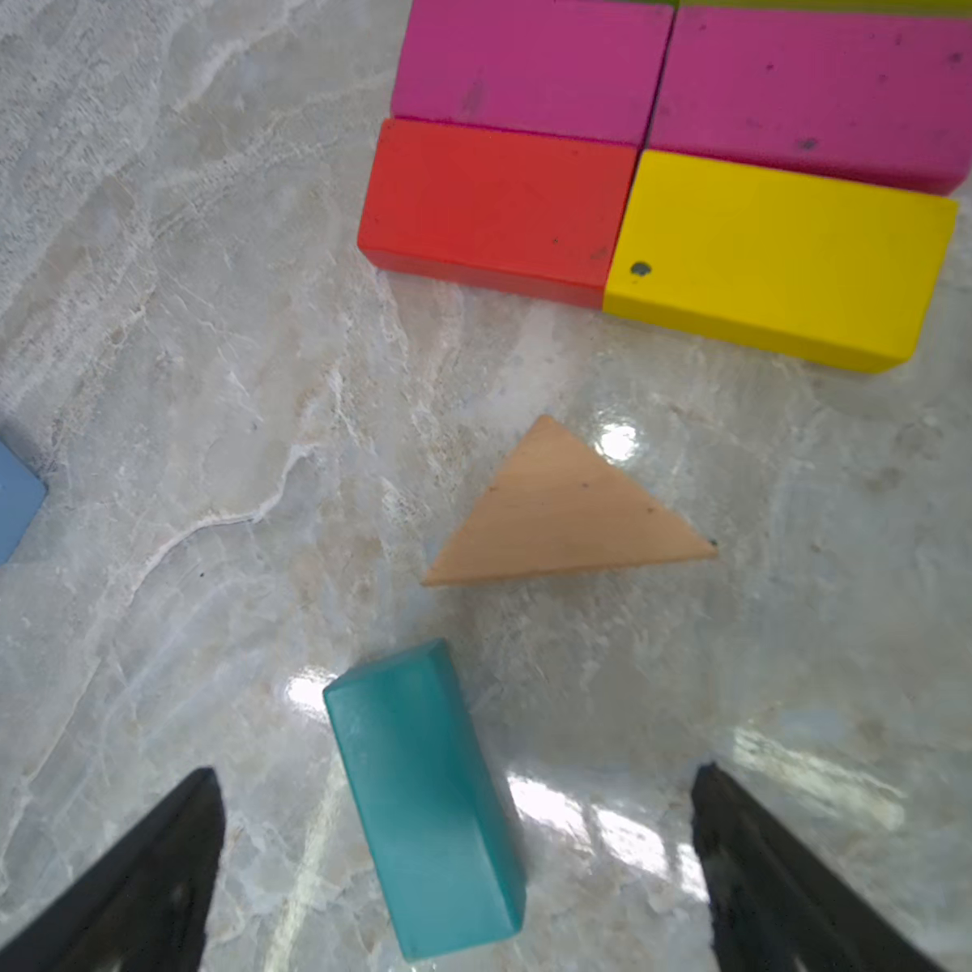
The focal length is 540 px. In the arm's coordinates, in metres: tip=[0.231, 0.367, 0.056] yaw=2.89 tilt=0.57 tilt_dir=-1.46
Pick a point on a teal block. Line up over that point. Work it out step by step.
Teal block: pixel (425, 801)
Where the gripper would land: (507, 714)
Gap right in the image ≈ -0.016 m
Gap up in the image ≈ -0.014 m
Image right, in the arm's axes = (cos(yaw), sin(yaw)) = (cos(2.89), sin(2.89)) = (-0.969, 0.249)
Image up, in the arm's axes = (-sin(yaw), cos(yaw)) = (-0.249, -0.969)
Move = gap right * image right + gap up * image up = -0.016 * (-0.969, 0.249) + (-0.014) * (-0.249, -0.969) = (0.019, 0.010) m
Goal = tip + move = (0.231, 0.367) + (0.019, 0.010) = (0.250, 0.377) m
Length of the move = sqrt(0.019^2 + 0.010^2) = 0.021 m
Lined up before the move (within 0.02 m)? 0.021 >= 0.02, so no
